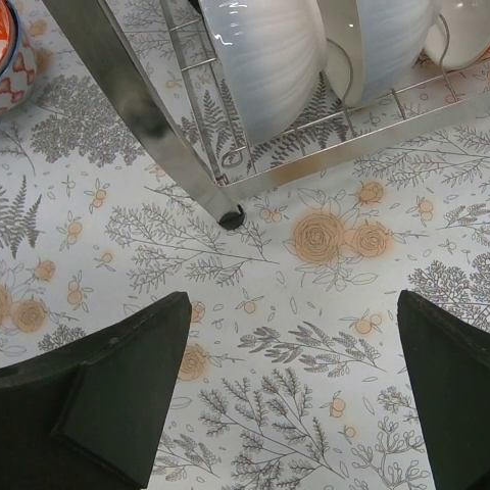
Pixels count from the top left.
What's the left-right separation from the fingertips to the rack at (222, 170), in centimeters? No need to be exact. Left by 6 centimeters
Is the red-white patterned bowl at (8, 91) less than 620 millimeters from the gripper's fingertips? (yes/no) Yes
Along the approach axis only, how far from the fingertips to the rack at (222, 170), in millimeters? 191 millimeters
